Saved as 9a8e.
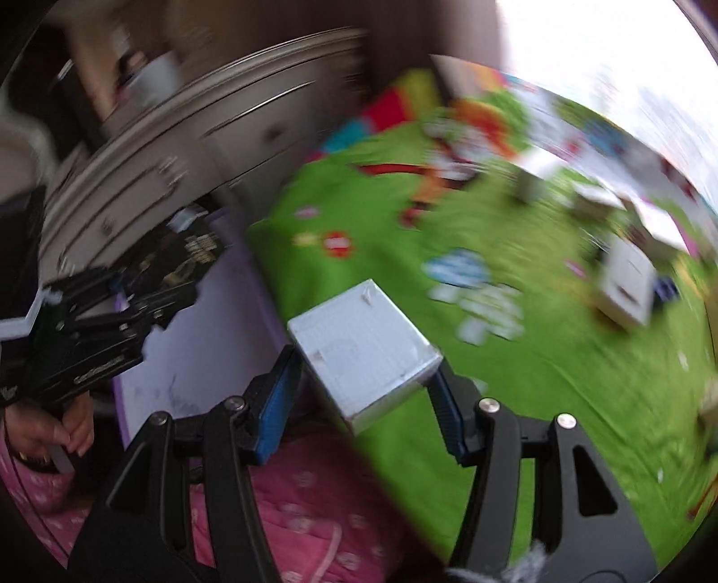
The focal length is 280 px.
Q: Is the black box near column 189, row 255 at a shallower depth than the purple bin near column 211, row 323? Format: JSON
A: {"answer": true}
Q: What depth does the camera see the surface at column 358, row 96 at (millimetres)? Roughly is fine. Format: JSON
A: {"answer_mm": 467}
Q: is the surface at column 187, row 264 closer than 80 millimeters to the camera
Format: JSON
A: {"answer": false}
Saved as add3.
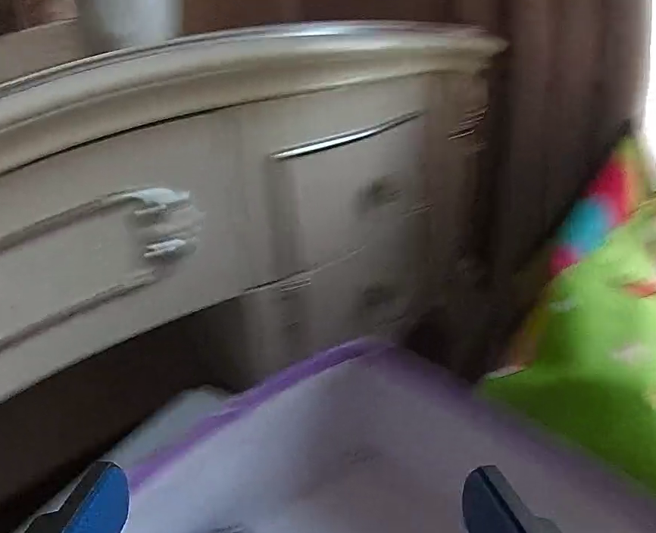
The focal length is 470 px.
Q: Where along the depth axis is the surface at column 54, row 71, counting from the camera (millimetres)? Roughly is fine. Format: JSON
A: {"answer_mm": 207}
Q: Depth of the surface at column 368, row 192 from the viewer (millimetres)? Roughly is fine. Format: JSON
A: {"answer_mm": 427}
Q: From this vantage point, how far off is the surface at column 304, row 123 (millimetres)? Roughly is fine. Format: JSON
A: {"answer_mm": 346}
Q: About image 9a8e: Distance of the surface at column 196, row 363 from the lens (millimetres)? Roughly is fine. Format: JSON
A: {"answer_mm": 353}
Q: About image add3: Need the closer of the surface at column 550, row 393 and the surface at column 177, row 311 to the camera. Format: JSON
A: {"answer": "surface at column 550, row 393"}
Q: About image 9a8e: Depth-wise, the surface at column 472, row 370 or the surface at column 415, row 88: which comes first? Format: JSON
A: {"answer": "surface at column 472, row 370"}
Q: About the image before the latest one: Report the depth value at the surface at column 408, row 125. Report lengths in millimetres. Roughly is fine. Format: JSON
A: {"answer_mm": 326}
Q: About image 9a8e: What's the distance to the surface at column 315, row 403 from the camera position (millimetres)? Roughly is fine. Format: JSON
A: {"answer_mm": 230}
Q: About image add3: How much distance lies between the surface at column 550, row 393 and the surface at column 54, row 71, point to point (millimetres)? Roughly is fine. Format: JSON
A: {"answer_mm": 332}
